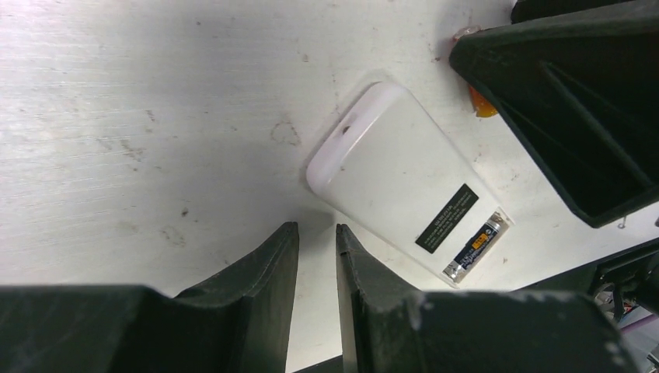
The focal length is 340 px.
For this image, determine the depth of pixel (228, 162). 12.7 cm
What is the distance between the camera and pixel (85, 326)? 3.1 cm
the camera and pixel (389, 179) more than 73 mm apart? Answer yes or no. yes
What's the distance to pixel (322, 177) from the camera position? 12.9 cm
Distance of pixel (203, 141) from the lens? 12.0 cm
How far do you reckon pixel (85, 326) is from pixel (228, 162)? 10.0 cm
